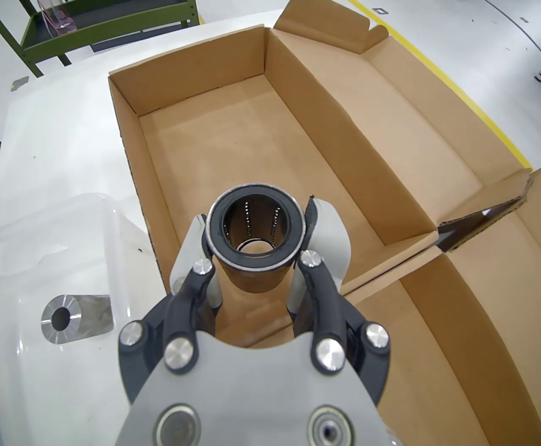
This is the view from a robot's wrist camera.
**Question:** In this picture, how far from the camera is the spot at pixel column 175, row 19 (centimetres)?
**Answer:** 72.7

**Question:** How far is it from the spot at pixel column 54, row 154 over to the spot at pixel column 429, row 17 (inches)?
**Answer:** 106.8

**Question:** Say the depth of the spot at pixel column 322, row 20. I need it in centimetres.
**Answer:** 27.5

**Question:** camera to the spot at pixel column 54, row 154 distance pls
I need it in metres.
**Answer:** 0.269

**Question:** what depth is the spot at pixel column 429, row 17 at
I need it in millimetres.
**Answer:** 1561

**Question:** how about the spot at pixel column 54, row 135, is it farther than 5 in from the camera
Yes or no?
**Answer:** yes

